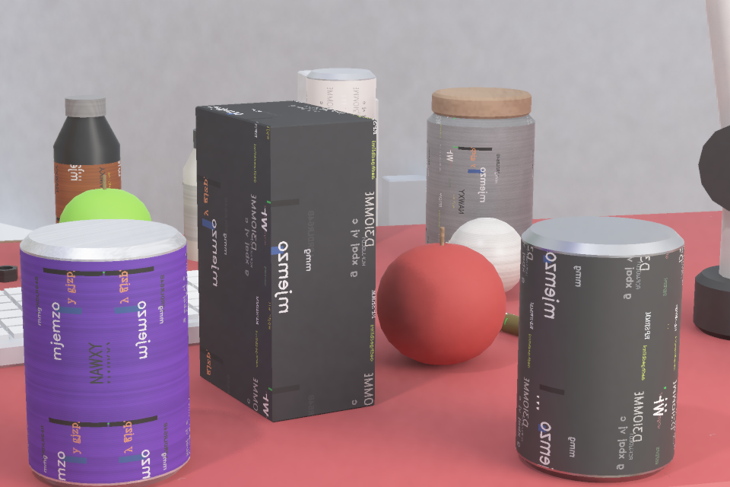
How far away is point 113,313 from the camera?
67.1cm

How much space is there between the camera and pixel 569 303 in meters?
0.688

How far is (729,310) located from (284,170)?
1.049 ft

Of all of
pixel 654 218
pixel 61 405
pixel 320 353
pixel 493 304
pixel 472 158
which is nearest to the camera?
pixel 61 405

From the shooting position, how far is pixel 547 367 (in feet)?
2.298

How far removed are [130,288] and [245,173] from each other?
0.131 m

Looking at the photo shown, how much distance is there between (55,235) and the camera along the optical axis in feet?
2.279

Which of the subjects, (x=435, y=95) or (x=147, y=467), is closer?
(x=147, y=467)

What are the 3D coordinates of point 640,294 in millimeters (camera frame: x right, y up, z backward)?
(121, -22, -684)

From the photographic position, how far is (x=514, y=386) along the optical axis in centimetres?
84.7

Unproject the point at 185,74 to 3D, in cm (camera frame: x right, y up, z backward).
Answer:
(-54.6, 51.1, -473.2)

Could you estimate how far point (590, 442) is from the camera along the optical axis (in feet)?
2.286

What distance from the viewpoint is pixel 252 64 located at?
4521 millimetres

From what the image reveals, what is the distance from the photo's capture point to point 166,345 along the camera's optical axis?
689 mm

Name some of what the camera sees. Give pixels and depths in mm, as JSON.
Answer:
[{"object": "box", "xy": [287, 256], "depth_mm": 771}]

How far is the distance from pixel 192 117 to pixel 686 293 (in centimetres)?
377.4

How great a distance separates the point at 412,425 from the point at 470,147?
34.6cm

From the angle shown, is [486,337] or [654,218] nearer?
[486,337]
